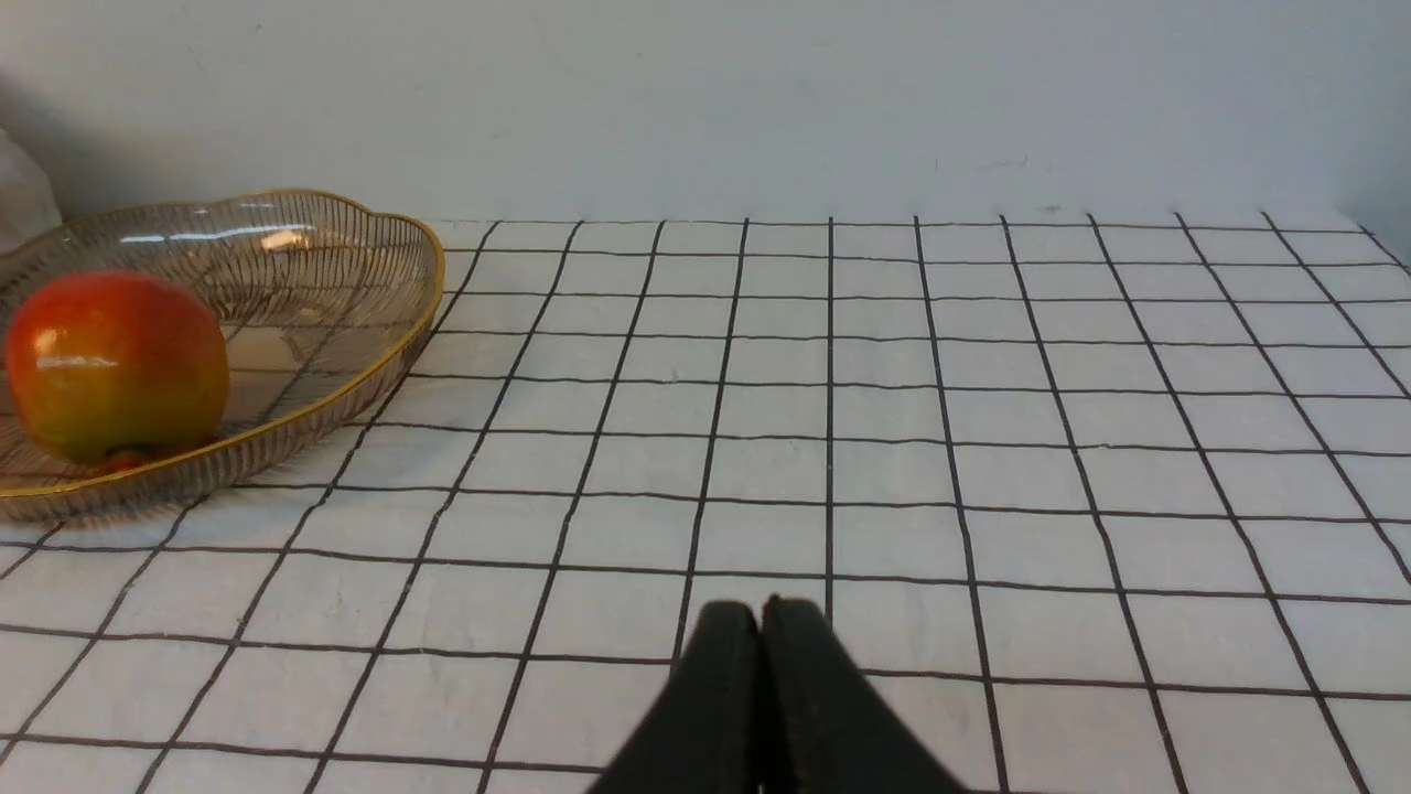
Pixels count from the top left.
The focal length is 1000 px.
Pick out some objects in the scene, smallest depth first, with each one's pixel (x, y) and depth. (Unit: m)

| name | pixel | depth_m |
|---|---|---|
| red and yellow apple | [108, 368] | 0.361 |
| gold wire basket | [323, 302] | 0.511 |

